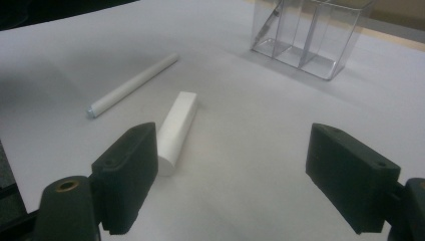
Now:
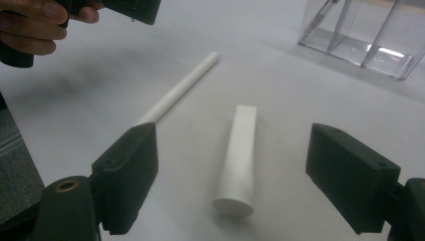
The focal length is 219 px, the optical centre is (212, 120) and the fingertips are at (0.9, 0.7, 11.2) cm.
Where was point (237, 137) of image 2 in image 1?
[173, 113]
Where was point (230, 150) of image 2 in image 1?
[165, 122]
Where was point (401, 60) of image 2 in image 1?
[329, 65]
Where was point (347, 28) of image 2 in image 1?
[291, 38]
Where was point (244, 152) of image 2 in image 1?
[176, 123]
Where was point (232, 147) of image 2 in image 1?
[167, 119]
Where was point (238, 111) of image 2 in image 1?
[179, 96]
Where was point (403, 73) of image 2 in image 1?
[330, 75]
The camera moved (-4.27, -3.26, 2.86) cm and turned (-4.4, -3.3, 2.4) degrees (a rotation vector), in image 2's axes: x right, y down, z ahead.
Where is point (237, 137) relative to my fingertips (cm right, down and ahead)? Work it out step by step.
In image 1: (173, 113)
Lens distortion: small
Corrected for the turn = (173, 113) rotated by (4.4, 3.3, -2.4) degrees = (185, 98)
Disparity in x = 185 - 237 = -52 px
Pixels from centre = 185 - 212 = -27 px
Depth = (focal length * move right - pixels from centre * move ahead) / disparity = (219 * (-4.27) - (-27) * 2.86) / (-52) = (-935.13 - (-77.22)) / (-52) = -857.91 / (-52) = 16.5 cm
Right of the camera = (x - centre x) * depth / focal length = (237 - 212) * 16.5 / 219 = 1.9 cm
Down from the camera = (y - centre y) * depth / focal length = (137 - 120) * 16.5 / 219 = 1.3 cm
From the fingertips = (right, down, depth) - fingertips = (1.9, 1.3, 16.5) - (0.9, 0.7, 11.2) = (1.0, 0.6, 5.3) cm
Between the fingers? no
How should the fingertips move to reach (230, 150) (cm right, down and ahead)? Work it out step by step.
In image 1: (165, 122)
Lens distortion: small
Corrected for the turn = (165, 122) rotated by (4.4, 3.3, -2.4) degrees = (178, 107)
Disparity in x = 178 - 230 = -52 px
Pixels from centre = 178 - 212 = -34 px
Depth = (focal length * move right - pixels from centre * move ahead) / disparity = (219 * (-4.27) - (-34) * 2.86) / (-52) = (-935.13 - (-97.24)) / (-52) = -837.89 / (-52) = 16.1 cm
Right of the camera = (x - centre x) * depth / focal length = (230 - 212) * 16.1 / 219 = 1.3 cm
Down from the camera = (y - centre y) * depth / focal length = (150 - 120) * 16.1 / 219 = 2.2 cm
From the fingertips = (right, down, depth) - fingertips = (1.3, 2.2, 16.1) - (0.9, 0.7, 11.2) = (0.4, 1.5, 4.9) cm
Between the fingers? no
